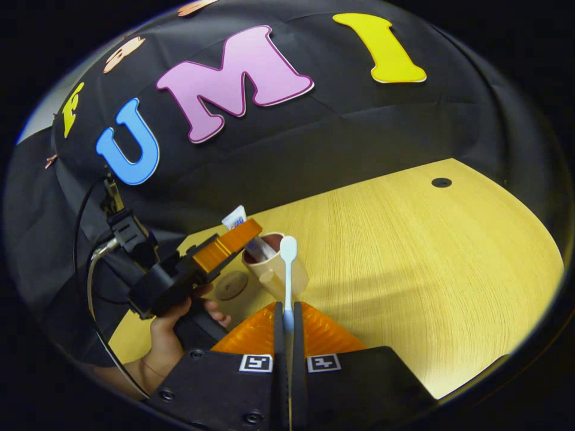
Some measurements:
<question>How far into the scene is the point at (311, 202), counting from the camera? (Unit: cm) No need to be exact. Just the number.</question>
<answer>54</answer>
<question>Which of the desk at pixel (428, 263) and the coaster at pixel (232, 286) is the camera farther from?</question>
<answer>coaster</answer>
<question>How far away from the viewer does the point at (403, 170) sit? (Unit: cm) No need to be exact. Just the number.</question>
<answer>46</answer>
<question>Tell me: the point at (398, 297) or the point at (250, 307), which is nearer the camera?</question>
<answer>point at (398, 297)</answer>
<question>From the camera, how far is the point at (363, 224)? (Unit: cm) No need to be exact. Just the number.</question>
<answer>36</answer>
